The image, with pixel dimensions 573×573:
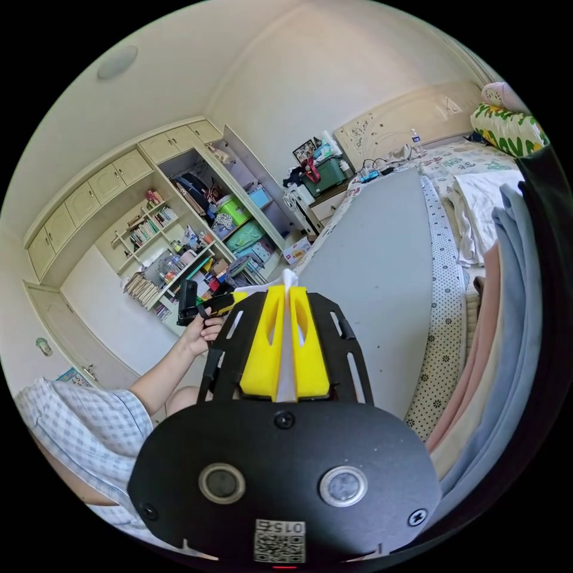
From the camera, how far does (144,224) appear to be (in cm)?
240.7

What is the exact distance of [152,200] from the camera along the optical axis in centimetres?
243.8

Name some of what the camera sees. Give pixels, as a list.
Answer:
- cloth (289, 278)

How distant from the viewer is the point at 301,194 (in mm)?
2432

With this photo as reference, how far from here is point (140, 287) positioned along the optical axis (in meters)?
1.992

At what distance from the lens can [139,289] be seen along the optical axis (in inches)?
78.08
